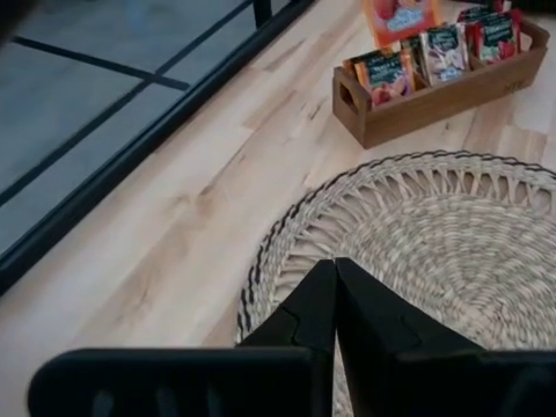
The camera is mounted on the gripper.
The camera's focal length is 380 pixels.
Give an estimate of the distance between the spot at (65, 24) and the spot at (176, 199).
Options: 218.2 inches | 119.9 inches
119.9 inches

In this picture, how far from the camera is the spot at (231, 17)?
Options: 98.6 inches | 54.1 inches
98.6 inches

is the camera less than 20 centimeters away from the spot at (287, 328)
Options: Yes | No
Yes

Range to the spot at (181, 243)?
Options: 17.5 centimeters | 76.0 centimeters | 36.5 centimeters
36.5 centimeters

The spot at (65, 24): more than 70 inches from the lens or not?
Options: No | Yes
Yes

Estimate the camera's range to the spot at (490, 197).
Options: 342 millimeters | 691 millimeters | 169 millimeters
342 millimeters

